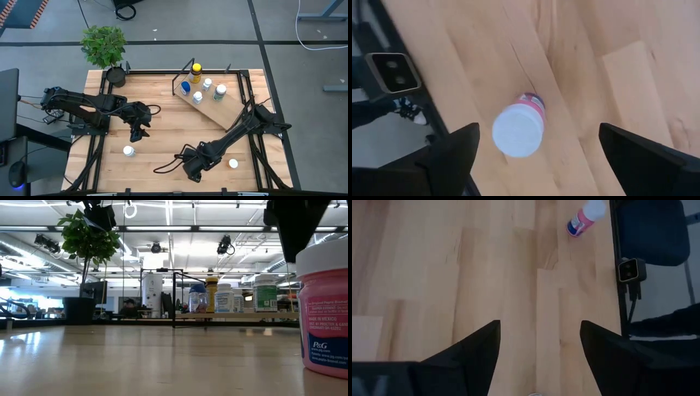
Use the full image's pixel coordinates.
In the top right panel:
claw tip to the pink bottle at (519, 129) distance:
24 millimetres
